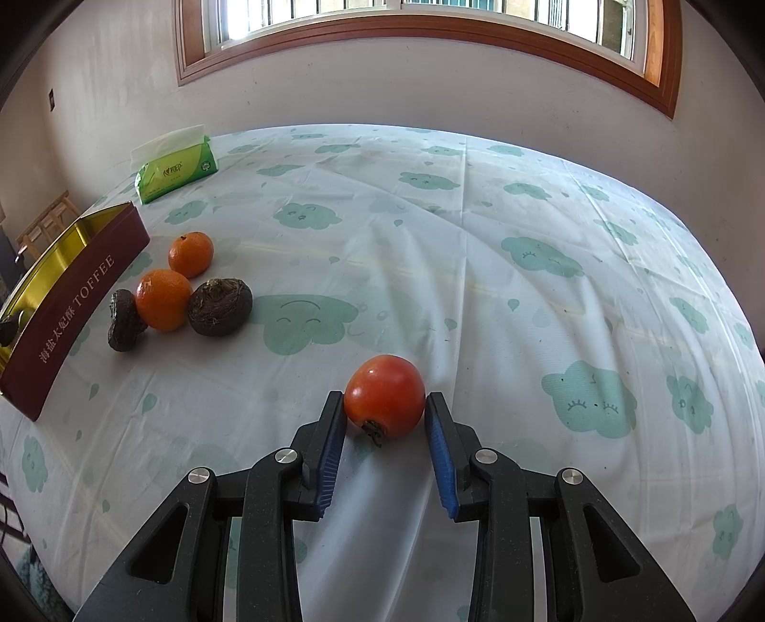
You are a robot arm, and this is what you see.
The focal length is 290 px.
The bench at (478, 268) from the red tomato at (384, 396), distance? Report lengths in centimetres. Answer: 12.5 cm
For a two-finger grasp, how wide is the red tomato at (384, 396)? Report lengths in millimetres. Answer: 32 mm
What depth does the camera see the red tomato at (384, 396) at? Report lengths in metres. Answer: 0.103 m
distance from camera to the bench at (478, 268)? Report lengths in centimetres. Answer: 18.9 cm
